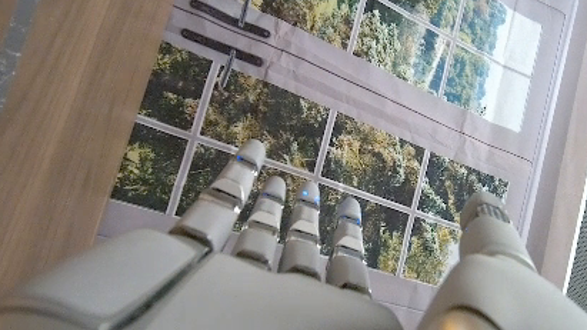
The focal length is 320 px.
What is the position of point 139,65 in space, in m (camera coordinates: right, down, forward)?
(-0.198, -0.120, 0.485)

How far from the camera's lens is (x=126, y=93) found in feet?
1.55

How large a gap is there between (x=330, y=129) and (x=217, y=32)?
0.737 ft

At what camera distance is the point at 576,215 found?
23.20 inches

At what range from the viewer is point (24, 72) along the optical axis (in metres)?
0.29

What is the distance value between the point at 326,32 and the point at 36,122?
1.370ft

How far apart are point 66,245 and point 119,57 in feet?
0.69

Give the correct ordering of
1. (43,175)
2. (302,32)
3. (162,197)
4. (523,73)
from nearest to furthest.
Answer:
1. (43,175)
2. (162,197)
3. (302,32)
4. (523,73)

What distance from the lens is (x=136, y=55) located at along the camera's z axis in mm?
469

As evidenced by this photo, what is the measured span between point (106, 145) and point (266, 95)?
0.747 feet

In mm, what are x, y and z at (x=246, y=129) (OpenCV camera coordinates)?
(-69, -51, 541)

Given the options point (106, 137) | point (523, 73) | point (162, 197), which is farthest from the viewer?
point (523, 73)

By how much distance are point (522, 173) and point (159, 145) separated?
0.68 m

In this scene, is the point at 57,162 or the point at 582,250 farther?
the point at 582,250

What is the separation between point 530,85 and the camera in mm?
618

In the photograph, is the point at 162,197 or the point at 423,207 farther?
the point at 423,207

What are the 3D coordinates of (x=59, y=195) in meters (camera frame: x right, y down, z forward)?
(-0.234, 0.032, 0.376)

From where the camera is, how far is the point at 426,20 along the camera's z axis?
0.60 meters

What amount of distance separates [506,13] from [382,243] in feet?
1.71

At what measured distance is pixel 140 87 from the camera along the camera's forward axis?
1.674ft

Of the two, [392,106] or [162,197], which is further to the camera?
[392,106]

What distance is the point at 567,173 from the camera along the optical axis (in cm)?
61.4

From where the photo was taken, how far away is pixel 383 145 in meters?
0.57
